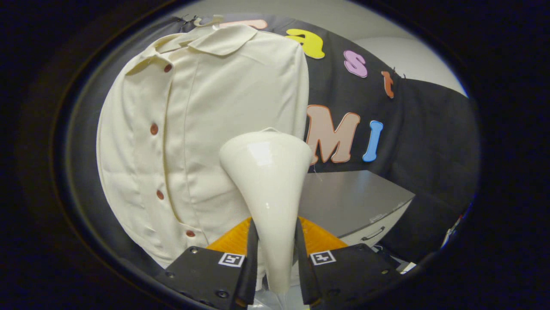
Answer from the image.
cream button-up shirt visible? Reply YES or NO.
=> YES.
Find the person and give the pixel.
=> There isn't a person in this view.
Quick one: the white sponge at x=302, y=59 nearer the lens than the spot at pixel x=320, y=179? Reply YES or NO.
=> There isn't a white sponge in this view.
